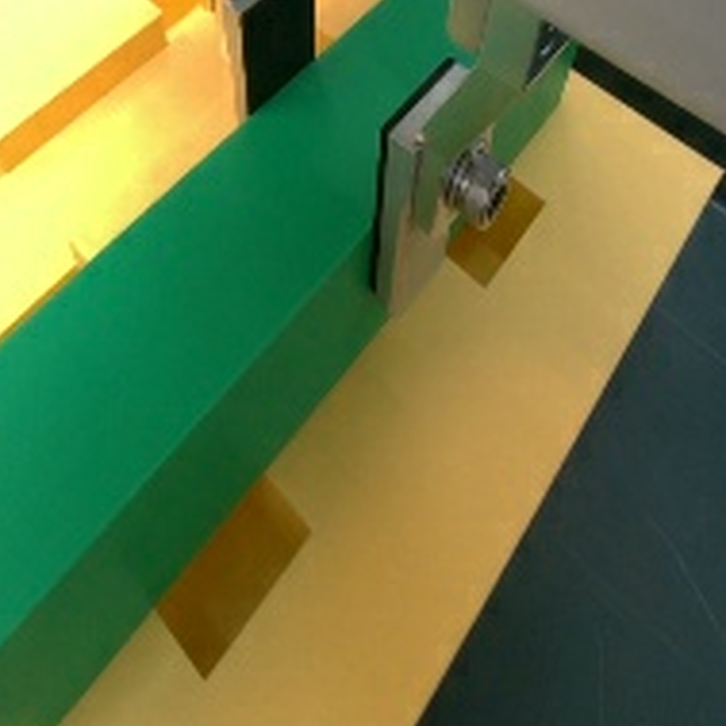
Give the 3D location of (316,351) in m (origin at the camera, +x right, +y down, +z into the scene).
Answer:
(-0.010, -0.002, 0.129)

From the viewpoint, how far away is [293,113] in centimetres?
13.6

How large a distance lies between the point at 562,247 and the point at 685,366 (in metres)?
0.086

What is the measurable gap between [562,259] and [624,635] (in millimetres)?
88

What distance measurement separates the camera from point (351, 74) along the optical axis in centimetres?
14.2

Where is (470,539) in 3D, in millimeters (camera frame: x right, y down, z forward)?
(24, 30, 138)

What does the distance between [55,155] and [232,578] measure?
0.392 ft

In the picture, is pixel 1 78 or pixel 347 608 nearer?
pixel 347 608

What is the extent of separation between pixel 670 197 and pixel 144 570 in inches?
6.56

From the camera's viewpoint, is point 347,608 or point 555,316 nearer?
point 347,608

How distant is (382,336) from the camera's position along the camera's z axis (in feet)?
0.515

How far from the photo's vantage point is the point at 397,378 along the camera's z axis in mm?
153

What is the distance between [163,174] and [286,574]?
0.098 metres

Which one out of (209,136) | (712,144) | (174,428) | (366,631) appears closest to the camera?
(174,428)

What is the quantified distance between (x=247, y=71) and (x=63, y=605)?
0.090 m

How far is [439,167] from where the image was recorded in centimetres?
10.9

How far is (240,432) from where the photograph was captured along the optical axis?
0.384ft

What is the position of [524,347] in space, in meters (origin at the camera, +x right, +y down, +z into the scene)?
(0.041, -0.003, 0.160)

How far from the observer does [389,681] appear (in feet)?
0.407

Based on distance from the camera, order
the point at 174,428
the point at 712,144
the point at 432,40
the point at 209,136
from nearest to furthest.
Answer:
1. the point at 174,428
2. the point at 432,40
3. the point at 209,136
4. the point at 712,144

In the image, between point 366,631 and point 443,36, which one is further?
point 443,36

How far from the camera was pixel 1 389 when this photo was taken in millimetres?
100

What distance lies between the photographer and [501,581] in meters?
0.192
